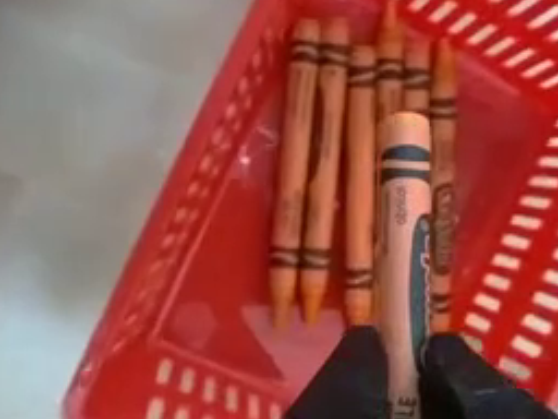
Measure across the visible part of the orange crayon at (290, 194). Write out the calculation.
True size ≈ 9.1 cm
Endpoints: (278, 326), (308, 20)
Apparent size = √((308 - 278)² + (326 - 20)²) = 307 px
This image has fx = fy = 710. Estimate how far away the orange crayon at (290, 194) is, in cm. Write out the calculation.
Depth = focal length · true size / apparent size = 710 · 9.1 / 307 = 21.0 cm
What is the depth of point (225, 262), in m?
0.22
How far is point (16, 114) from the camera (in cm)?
20.2
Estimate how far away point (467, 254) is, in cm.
23.5
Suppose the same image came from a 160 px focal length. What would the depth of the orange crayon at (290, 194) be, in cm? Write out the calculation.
Depth = focal length · true size / apparent size = 160 · 9.1 / 307 = 4.7 cm
